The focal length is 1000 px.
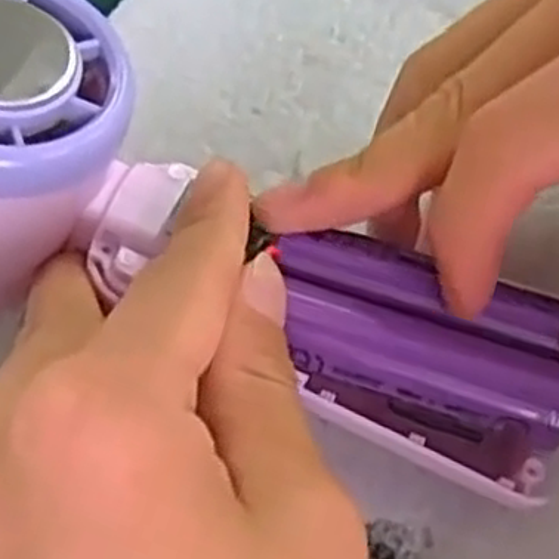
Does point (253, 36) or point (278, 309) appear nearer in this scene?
point (278, 309)

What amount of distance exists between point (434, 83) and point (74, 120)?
0.246ft

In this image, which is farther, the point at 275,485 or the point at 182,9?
the point at 182,9

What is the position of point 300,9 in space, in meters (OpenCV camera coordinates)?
(0.006, -0.077, 0.281)

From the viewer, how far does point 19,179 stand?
184 mm

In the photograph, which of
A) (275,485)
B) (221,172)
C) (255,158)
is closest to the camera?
(275,485)

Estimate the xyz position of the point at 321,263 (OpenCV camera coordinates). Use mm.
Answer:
(9, -3, 218)

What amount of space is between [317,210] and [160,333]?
0.191 feet

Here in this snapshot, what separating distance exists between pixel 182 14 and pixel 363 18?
0.168 ft

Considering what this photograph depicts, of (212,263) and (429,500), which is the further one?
(429,500)

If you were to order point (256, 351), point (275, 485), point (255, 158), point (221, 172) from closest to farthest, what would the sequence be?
point (275, 485)
point (256, 351)
point (221, 172)
point (255, 158)

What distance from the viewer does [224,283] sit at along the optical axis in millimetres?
182

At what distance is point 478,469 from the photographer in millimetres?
209

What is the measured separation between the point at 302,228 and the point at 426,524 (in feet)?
0.230

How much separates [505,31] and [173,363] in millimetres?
98

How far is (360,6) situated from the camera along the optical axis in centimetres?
28.4

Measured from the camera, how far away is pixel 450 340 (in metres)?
0.209

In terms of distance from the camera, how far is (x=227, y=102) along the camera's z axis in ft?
0.867

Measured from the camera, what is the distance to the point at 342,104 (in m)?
0.267

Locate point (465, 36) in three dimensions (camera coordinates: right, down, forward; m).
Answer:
(0.039, -0.051, 0.211)

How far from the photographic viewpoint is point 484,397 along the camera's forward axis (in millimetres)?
206

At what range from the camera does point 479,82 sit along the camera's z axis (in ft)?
0.656

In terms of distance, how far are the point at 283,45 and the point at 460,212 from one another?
0.104 meters
